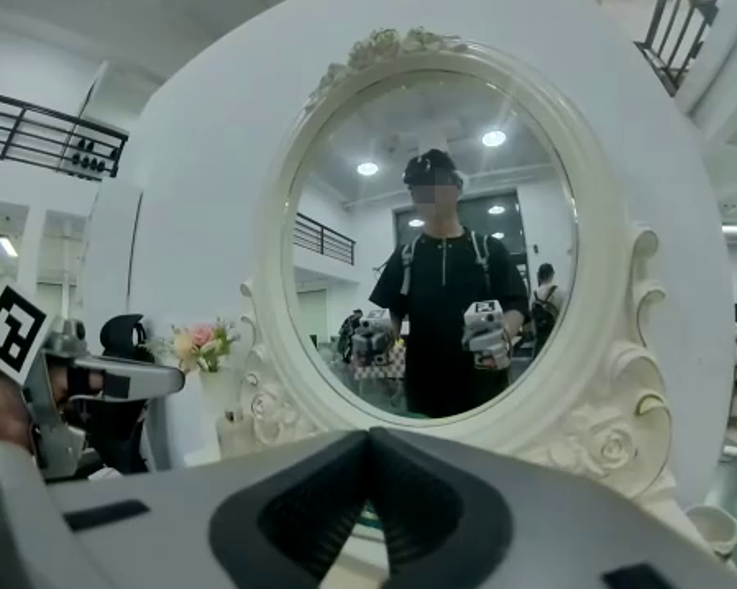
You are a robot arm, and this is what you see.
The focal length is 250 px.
From the lens, point (355, 258) is about 39.7 centimeters away.
Looking at point (317, 169) and point (219, 302), the camera sits closer to point (317, 169).
From the lens, point (547, 153) is about 27.3 centimeters away.
Of the two, point (294, 432) and point (243, 381), the one nearest the camera is point (294, 432).
The distance from the camera to point (219, 222) comes out to 55.5 centimeters.
The actual distance between point (219, 302) and point (219, 222) is close to 20.8 centimeters.
